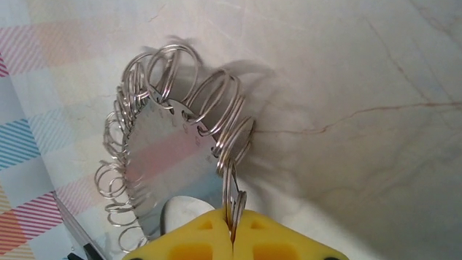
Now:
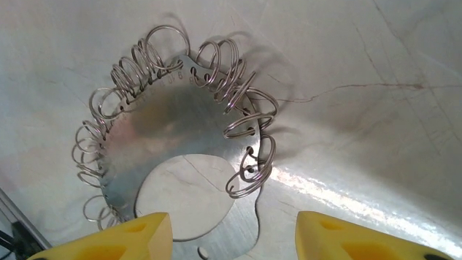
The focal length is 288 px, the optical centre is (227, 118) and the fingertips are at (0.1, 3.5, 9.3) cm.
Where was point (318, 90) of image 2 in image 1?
[331, 118]
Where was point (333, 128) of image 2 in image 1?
[362, 168]
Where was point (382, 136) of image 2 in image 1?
[440, 182]
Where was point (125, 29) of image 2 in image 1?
[119, 62]
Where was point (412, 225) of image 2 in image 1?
out of view
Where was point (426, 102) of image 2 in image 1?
out of view
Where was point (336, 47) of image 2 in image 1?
[345, 55]
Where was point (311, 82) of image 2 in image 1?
[320, 107]
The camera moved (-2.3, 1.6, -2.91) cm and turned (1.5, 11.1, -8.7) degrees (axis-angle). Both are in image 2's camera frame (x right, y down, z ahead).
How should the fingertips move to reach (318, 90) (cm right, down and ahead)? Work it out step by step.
Same point in image 1: (331, 118)
Lens distortion: small
Without the rotation = (331, 118) rotated by (-1.5, -11.1, 8.7) degrees = (270, 136)
Parallax in x = 270 - 318 = -48 px
Pixels from centre = 270 - 227 = 43 px
Depth = (focal length · move right - pixels from centre · move ahead) / parallax = (288 · (-2.3) - 43 · (-2.91)) / (-48) = (-662.4 - (-125.13)) / (-48) = -537.27 / (-48) = 11.2 cm
Right of the camera = (x - centre x) · depth / focal length = (318 - 227) · 11.2 / 288 = 3.5 cm
Down from the camera = (y - centre y) · depth / focal length = (90 - 118) · 11.2 / 288 = -1.1 cm
From the fingertips = (right, down, depth) - fingertips = (3.5, -1.1, 11.2) - (0.1, 3.5, 9.3) = (3.4, -4.6, 1.9) cm
Between the fingers? no
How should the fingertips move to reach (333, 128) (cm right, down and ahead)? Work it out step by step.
Same point in image 1: (362, 168)
Lens distortion: small
Without the rotation = (362, 168) rotated by (-1.5, -11.1, 8.7) degrees = (291, 187)
Parallax in y = 187 - 128 = 59 px
Pixels from centre = 187 - 118 = 69 px
Depth = (focal length · move down - pixels from centre · move ahead) / parallax = (288 · 1.6 - 69 · (-2.91)) / 59 = (460.8 - (-200.79)) / 59 = 661.59 / 59 = 11.2 cm
Right of the camera = (x - centre x) · depth / focal length = (333 - 227) · 11.2 / 288 = 4.1 cm
Down from the camera = (y - centre y) · depth / focal length = (128 - 118) · 11.2 / 288 = 0.4 cm
From the fingertips = (right, down, depth) - fingertips = (4.1, 0.4, 11.2) - (0.1, 3.5, 9.3) = (4.0, -3.1, 1.9) cm
Between the fingers? no
